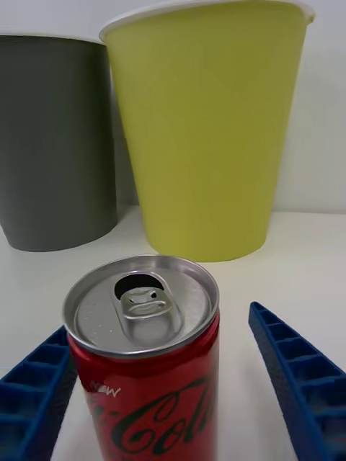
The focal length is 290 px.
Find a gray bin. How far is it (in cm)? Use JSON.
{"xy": [54, 137], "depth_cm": 30.0}
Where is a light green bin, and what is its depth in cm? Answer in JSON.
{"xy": [205, 130], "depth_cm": 24.4}
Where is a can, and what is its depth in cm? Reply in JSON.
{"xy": [143, 353], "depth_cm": 7.6}
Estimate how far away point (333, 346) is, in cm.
19.6
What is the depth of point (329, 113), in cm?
36.7
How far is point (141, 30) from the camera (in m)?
0.22
